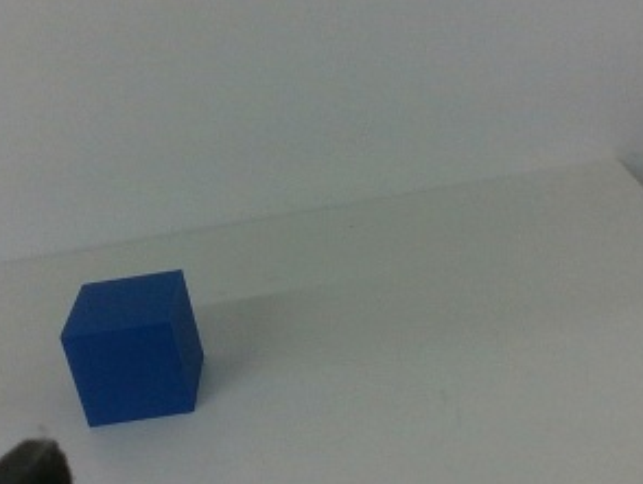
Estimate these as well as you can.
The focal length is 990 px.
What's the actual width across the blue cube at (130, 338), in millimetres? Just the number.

62

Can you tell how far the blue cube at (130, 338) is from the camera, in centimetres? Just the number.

44.3

